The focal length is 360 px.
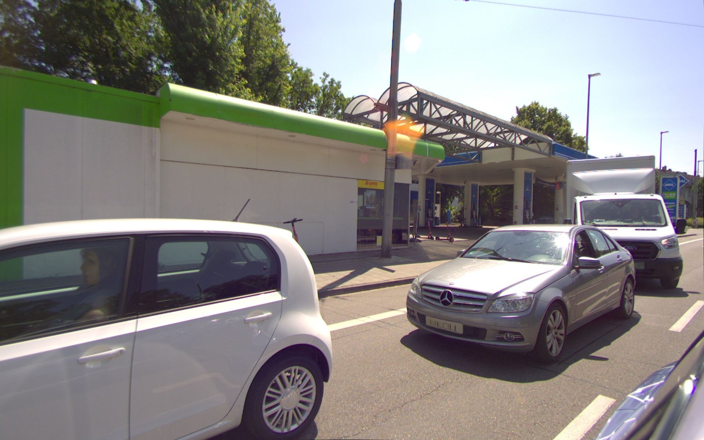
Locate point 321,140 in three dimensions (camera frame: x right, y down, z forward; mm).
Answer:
(-793, -2208, 11131)

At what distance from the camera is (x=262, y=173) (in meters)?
10.1

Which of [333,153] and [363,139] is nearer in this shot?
[363,139]

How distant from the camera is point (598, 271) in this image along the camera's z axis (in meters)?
4.60

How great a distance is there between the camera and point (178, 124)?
8664 millimetres

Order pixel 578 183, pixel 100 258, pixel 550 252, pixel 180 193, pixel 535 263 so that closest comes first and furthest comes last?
1. pixel 100 258
2. pixel 535 263
3. pixel 550 252
4. pixel 180 193
5. pixel 578 183

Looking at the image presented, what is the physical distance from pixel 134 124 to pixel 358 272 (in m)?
6.00

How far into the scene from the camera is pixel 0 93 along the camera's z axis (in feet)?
21.4

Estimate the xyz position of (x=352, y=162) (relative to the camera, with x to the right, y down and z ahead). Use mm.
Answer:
(156, -1701, 12073)

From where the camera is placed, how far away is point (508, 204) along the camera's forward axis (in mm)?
47427

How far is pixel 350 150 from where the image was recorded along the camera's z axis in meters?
12.0

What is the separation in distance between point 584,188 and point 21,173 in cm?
1342

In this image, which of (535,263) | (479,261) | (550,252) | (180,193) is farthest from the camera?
(180,193)

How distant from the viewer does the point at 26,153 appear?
677cm

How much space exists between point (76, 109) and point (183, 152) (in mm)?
2174

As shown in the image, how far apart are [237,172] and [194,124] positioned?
1.52 meters

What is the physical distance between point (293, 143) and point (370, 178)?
3.17 m

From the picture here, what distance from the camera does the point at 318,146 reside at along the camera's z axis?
36.8 ft

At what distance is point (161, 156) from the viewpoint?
8406 millimetres

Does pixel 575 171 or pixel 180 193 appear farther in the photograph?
pixel 575 171

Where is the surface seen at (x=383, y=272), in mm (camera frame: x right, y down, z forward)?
(918, 1404, 9259)

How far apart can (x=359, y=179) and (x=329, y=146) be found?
1.62 m
